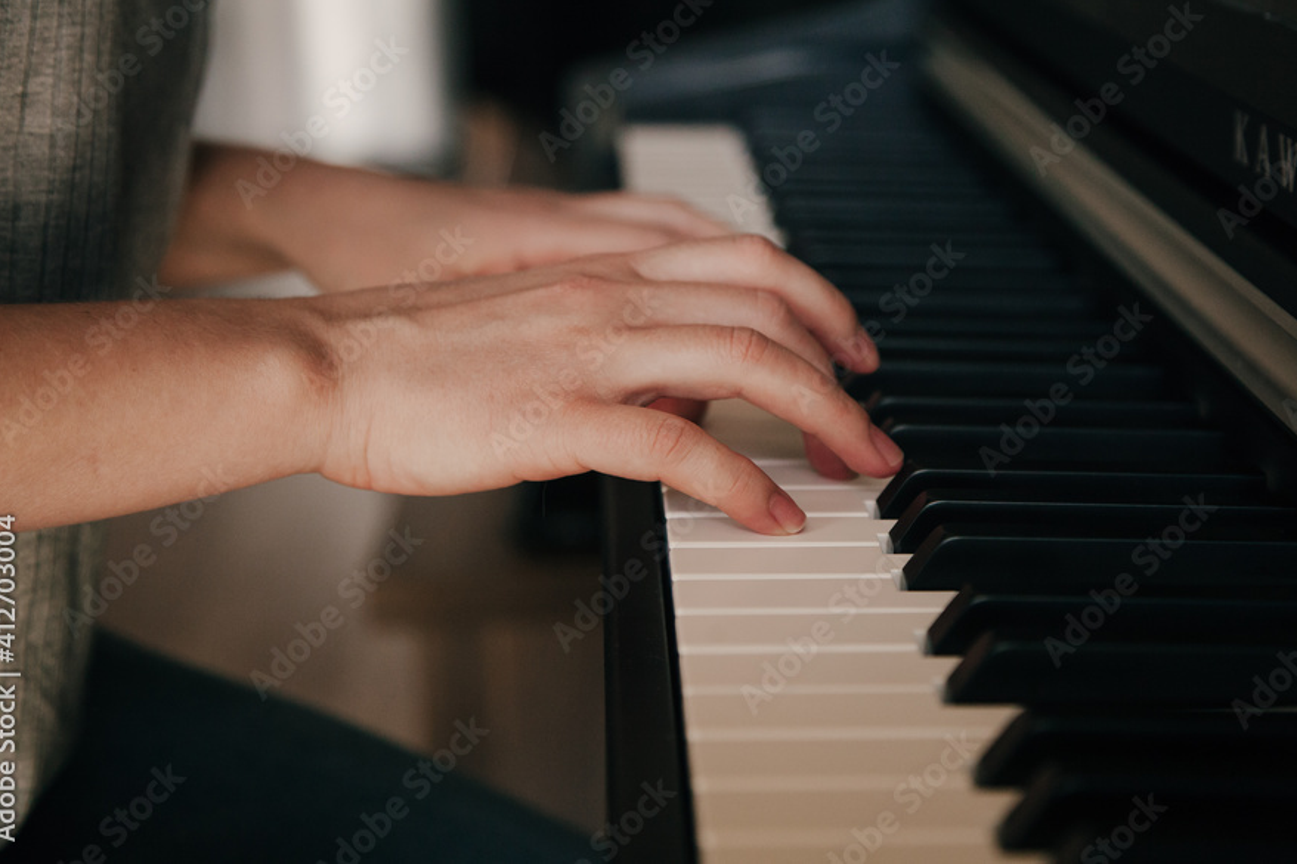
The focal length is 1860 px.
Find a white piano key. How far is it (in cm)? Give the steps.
Location: (839, 711)
Edge pixels: (686, 708), (1014, 714)
Size in the image = sqrt((1014 - 686)**2 + (714 - 708)**2) = 328 px
True size ~ 5.9 cm
Distance from the camera = focal length * true size / size in the image = 1860 * 5.9 / 328 = 33.5 cm
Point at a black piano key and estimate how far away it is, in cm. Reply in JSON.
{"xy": [1135, 619], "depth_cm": 35.3}
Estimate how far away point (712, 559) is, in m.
0.382
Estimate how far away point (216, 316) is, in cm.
39.0
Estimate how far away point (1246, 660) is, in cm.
34.3
